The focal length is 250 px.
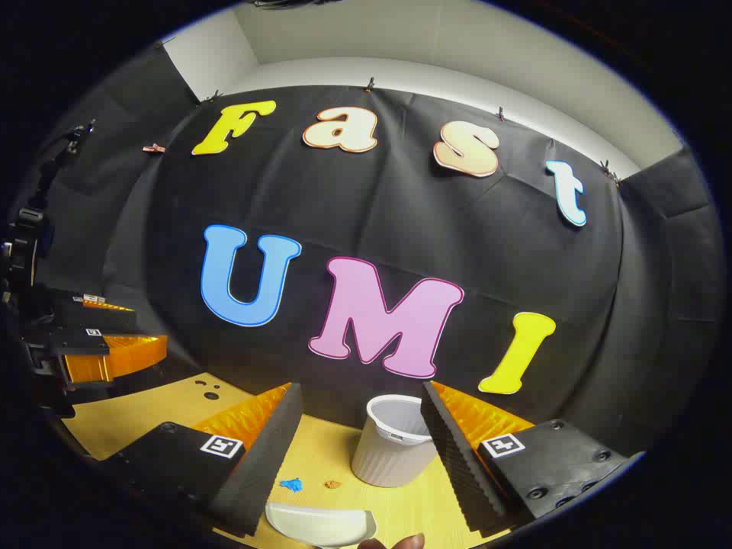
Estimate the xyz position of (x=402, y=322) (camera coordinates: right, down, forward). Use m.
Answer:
(0.097, 0.141, 0.623)

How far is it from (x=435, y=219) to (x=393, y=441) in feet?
1.893

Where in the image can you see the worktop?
(123,415)

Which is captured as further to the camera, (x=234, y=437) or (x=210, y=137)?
(x=210, y=137)

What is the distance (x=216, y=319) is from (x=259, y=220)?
14.61 inches

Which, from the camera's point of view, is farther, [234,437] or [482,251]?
[482,251]

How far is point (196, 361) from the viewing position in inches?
26.14

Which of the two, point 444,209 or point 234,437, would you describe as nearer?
point 234,437

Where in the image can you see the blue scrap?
(291, 483)

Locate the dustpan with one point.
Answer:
[321, 524]

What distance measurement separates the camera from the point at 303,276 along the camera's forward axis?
0.632m

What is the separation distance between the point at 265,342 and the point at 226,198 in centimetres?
50.8

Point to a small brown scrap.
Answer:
(332, 483)

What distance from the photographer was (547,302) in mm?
573

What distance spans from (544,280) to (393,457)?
643 mm

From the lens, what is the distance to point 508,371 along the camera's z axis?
59.4cm

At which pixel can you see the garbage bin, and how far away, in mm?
[392, 451], 347 mm

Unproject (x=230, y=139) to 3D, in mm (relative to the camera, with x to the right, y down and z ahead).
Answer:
(-446, -512, 603)

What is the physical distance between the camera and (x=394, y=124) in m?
0.577

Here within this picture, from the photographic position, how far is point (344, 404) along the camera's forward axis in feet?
2.154

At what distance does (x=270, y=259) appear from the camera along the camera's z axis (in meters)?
0.628

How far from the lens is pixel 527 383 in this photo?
589 millimetres
